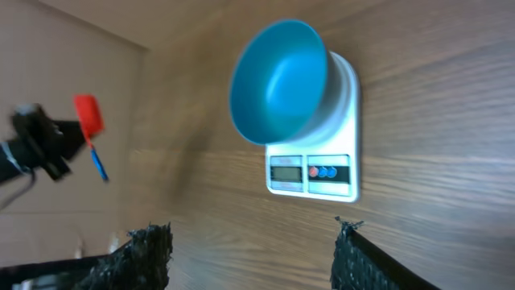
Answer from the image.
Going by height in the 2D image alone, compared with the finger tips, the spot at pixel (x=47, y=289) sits lower.
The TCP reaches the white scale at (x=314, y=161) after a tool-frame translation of 3.3 in right, 4.2 in down and 10.3 in forward.
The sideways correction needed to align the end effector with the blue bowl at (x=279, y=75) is 1.4 in right.
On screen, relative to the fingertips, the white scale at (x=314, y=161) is higher.
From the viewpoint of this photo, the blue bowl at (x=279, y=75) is 16.3 in away.
